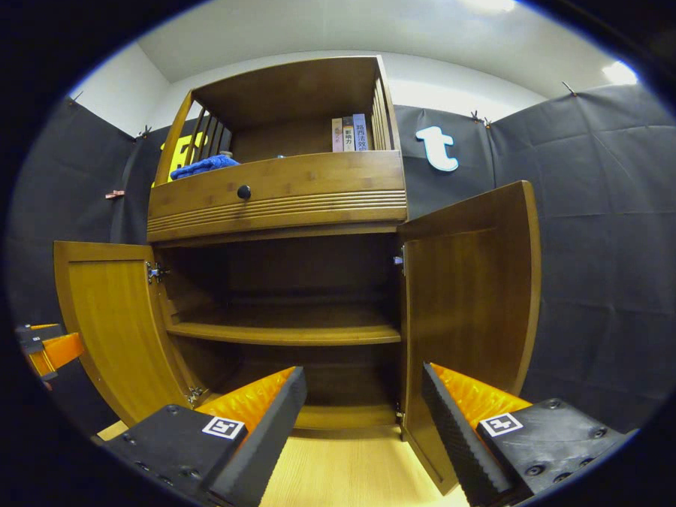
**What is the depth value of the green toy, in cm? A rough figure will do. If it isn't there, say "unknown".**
unknown

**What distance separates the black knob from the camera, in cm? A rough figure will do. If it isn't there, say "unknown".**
~40 centimetres.

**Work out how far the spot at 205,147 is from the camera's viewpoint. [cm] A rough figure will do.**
~68 centimetres.

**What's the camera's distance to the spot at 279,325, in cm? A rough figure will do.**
~52 centimetres.

